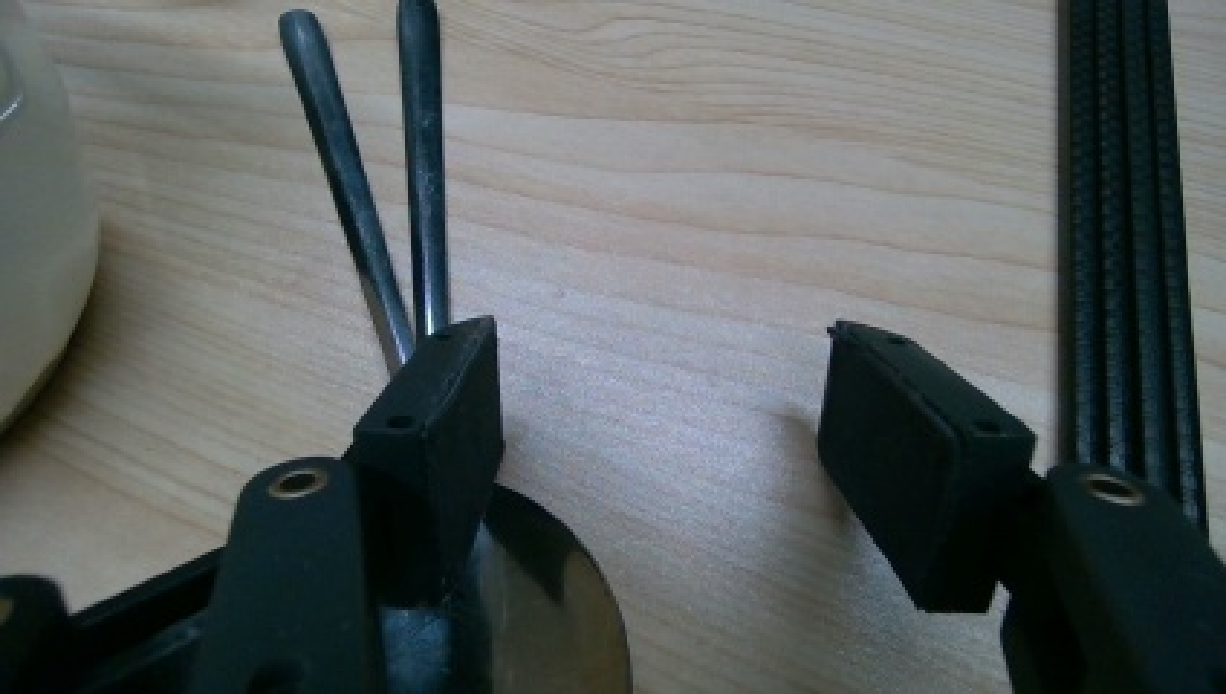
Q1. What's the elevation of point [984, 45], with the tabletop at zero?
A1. 0.0 centimeters

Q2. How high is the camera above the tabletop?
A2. 10.2 centimeters

